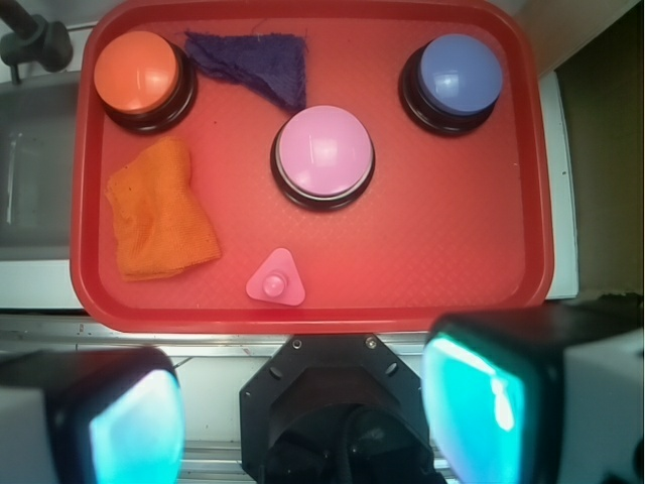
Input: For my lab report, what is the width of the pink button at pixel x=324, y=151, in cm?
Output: 7.7 centimeters.
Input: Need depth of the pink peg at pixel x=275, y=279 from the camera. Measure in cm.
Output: 26.8 centimeters.
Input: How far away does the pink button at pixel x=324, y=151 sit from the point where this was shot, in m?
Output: 0.254 meters.
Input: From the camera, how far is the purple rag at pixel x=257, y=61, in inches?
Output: 10.8 inches.
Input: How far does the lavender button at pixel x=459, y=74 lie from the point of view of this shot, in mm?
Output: 260 millimeters.
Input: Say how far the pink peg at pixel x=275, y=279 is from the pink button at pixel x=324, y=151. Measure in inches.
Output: 4.2 inches.
